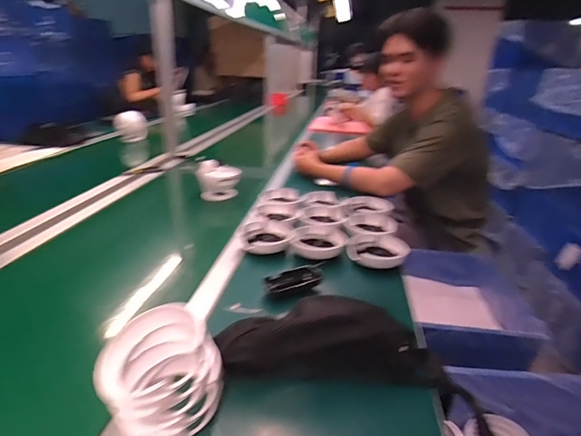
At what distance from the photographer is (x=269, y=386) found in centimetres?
47.9

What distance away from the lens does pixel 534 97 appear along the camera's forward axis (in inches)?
93.88

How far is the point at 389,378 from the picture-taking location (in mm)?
479

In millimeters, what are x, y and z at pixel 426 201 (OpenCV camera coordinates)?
(495, -61, 1369)

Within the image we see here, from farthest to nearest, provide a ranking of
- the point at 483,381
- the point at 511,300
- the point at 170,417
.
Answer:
the point at 511,300 > the point at 483,381 > the point at 170,417

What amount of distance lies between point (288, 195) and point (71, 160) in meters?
1.405

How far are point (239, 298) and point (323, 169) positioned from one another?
0.767 meters

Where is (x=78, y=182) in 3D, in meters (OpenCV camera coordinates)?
(-1.118, -0.187, 1.985)

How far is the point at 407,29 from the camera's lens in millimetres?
1263

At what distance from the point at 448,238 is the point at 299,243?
820 mm

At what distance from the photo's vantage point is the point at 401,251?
32.11 inches

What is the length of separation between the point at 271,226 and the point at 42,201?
1.585 m

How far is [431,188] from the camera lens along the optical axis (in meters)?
1.320

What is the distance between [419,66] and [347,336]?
41.15 inches

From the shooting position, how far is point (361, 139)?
1.611 meters

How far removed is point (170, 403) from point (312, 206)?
0.675m

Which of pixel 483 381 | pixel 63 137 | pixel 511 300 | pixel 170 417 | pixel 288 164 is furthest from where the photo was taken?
pixel 63 137

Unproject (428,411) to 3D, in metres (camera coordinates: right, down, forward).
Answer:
(0.170, 0.238, 0.456)

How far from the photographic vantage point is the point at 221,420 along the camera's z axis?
0.442 meters

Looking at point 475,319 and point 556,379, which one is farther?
point 475,319

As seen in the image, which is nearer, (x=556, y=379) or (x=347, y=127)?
(x=556, y=379)

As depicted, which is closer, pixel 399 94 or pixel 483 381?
pixel 483 381

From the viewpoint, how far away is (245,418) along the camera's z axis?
1.460 feet
